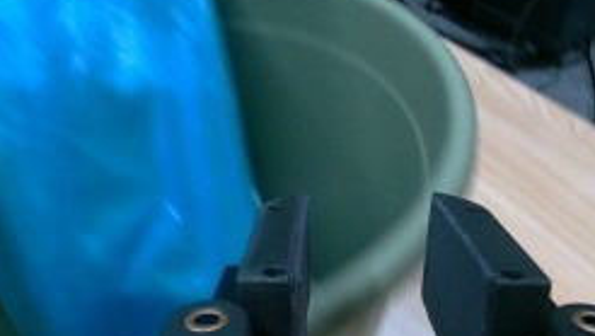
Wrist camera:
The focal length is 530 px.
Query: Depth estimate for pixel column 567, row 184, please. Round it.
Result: Roughly 42 centimeters.
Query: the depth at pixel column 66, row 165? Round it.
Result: Looks like 18 centimeters.
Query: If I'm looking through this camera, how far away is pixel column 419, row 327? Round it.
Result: The depth is 33 centimeters.
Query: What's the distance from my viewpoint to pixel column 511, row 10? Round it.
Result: That's 154 centimeters.
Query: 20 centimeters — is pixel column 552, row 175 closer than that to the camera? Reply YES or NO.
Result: NO
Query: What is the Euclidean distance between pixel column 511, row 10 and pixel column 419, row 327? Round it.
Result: About 144 centimeters apart.
